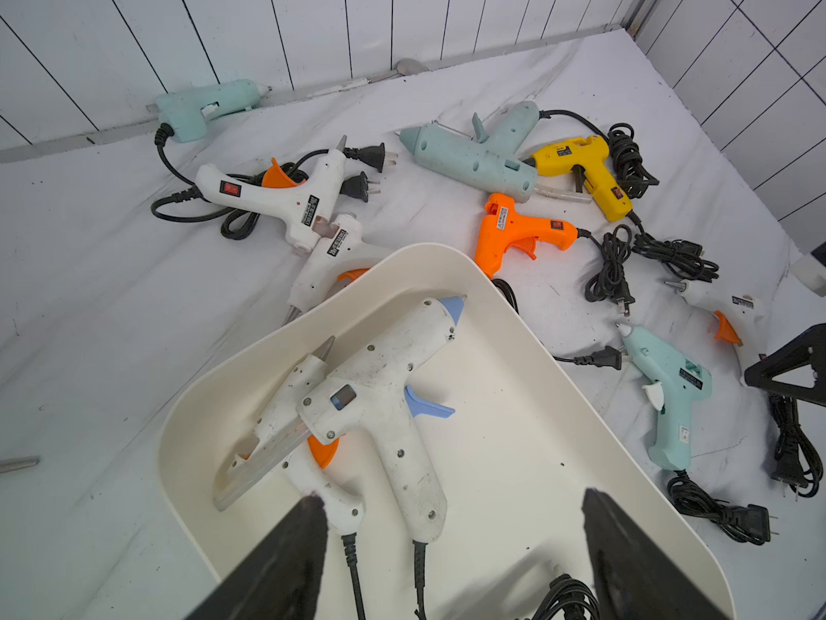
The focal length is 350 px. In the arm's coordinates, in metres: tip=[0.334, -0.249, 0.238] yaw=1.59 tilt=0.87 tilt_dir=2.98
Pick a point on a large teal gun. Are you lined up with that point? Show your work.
Large teal gun: at (682, 380)
Going straight down, the gripper lands at: (393, 477)
Error right in the image: about 0.289 m
Error up in the image: about 0.081 m
Image right, in the arm's axes = (cos(yaw), sin(yaw)) = (cos(1.59), sin(1.59)) = (-0.019, 1.000)
Image up, in the arm's axes = (-sin(yaw), cos(yaw)) = (-1.000, -0.019)
Move = error right * image right + error up * image up = 0.289 * (-0.019, 1.000) + 0.081 * (-1.000, -0.019) = (-0.086, 0.287) m
New position = tip + move = (0.334, -0.249) + (-0.086, 0.287) = (0.248, 0.038) m
Distance to move = sqrt((-0.086)^2 + 0.287^2) = 0.300 m
Lined up (within 0.02 m)? 0.300 >= 0.02, so no
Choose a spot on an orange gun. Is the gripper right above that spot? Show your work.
Orange gun: at (509, 229)
Going straight down, the gripper lands at: (393, 477)
Error right in the image: about 0.113 m
Error up in the image: about 0.226 m
Image right, in the arm's axes = (cos(yaw), sin(yaw)) = (cos(1.59), sin(1.59)) = (-0.019, 1.000)
Image up, in the arm's axes = (-sin(yaw), cos(yaw)) = (-1.000, -0.019)
Move = error right * image right + error up * image up = 0.113 * (-0.019, 1.000) + 0.226 * (-1.000, -0.019) = (-0.228, 0.109) m
New position = tip + move = (0.334, -0.249) + (-0.228, 0.109) = (0.106, -0.140) m
Distance to move = sqrt((-0.228)^2 + 0.109^2) = 0.253 m
Lined up (within 0.02 m)? 0.253 >= 0.02, so no
